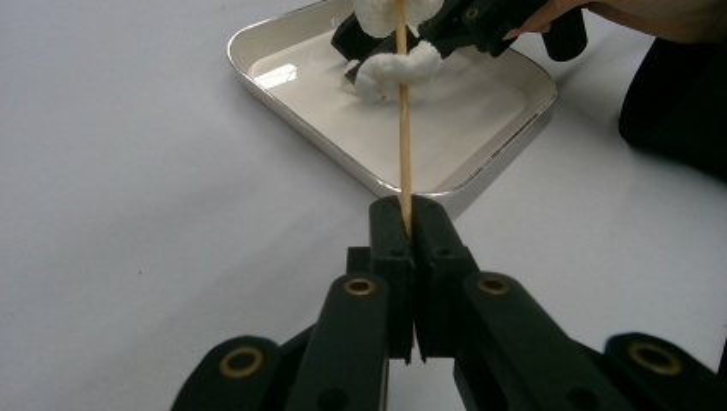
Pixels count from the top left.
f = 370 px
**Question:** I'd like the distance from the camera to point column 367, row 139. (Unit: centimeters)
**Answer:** 19.3

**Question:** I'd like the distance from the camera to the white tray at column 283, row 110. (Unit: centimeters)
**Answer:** 17.4

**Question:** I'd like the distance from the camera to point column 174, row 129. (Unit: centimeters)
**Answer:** 18.1

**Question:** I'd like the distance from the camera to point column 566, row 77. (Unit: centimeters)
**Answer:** 26.3

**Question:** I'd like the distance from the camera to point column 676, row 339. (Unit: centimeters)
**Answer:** 15.2

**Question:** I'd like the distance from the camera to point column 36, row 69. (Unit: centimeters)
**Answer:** 19.1

